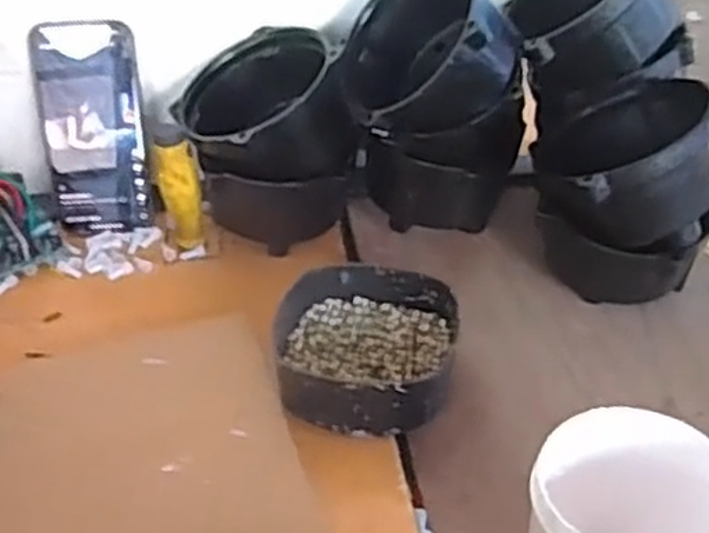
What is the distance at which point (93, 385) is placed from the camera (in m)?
0.626

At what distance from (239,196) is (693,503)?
0.408 metres

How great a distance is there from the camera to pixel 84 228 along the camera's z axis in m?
0.779

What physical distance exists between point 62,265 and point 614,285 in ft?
1.415

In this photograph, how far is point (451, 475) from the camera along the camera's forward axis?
566 mm

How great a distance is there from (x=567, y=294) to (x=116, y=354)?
345 millimetres

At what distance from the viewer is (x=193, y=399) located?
1.973 feet

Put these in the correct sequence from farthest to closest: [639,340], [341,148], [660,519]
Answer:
1. [341,148]
2. [639,340]
3. [660,519]

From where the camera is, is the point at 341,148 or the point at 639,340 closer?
the point at 639,340

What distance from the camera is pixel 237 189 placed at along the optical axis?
708 millimetres

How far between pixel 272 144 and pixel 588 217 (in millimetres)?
232

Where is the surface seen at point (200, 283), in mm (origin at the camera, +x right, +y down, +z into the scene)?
(-119, 14, 716)

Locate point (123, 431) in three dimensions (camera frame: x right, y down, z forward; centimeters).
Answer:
(-14.8, 10.6, 58.3)

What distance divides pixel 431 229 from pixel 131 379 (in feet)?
0.953

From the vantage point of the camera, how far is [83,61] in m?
0.745

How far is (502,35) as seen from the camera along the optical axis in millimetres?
681

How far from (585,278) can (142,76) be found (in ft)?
1.322

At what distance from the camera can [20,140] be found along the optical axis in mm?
810

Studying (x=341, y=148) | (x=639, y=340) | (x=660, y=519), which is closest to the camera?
(x=660, y=519)

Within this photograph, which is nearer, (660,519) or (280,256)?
(660,519)

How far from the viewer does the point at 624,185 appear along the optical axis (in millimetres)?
608

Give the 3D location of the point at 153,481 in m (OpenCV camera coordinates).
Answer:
(-0.121, 0.129, 0.545)
